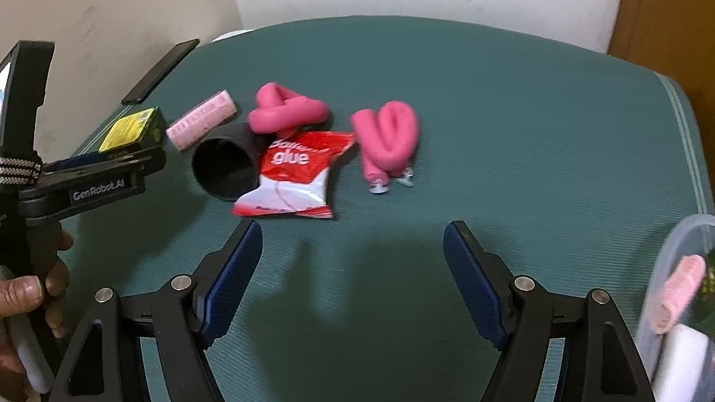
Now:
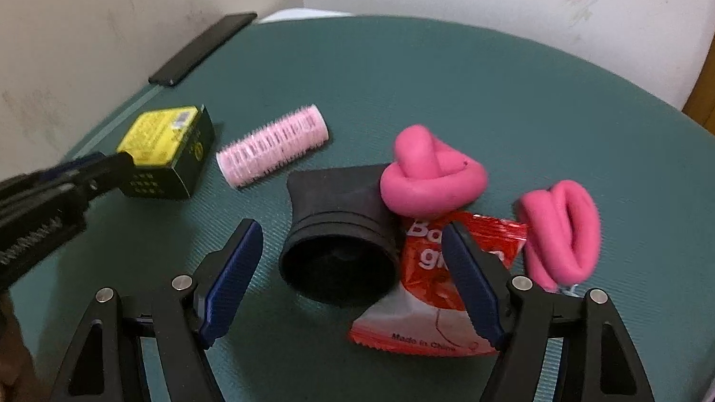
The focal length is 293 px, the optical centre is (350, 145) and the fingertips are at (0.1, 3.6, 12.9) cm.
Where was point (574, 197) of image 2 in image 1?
[395, 110]
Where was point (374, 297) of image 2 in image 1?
[248, 189]
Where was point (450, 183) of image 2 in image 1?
[287, 109]
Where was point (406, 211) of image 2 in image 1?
[261, 130]
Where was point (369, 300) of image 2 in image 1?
[245, 191]
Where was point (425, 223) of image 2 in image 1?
[279, 140]
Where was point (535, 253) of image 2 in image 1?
[363, 152]
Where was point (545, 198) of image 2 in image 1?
[366, 113]
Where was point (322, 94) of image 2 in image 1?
[238, 86]
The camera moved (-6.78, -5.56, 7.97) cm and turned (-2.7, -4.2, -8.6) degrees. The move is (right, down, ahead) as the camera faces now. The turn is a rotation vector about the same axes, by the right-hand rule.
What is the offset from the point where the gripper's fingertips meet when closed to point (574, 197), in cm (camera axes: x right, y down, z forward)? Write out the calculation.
Match in image 1: (395, 110)
Lens distortion: too large to triangulate
Estimated depth: about 12.0 cm
Right of the camera: about 11.9 cm
Down from the camera: about 2.7 cm
From the fingertips = (right, down, depth) - fingertips = (11.9, 2.7, 12.0) - (0.1, 3.6, 12.9) = (11.8, -0.9, -0.9) cm
Between the fingers? no
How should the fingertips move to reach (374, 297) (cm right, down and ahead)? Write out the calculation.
Match in image 1: (248, 189)
Lens distortion: too large to triangulate
Estimated depth: about 11.8 cm
Right of the camera: about 1.1 cm
Down from the camera: about 6.8 cm
From the fingertips = (right, down, depth) - fingertips = (1.1, 6.8, 11.8) - (0.1, 3.6, 12.9) = (1.0, 3.2, -1.1) cm
Between the fingers? no
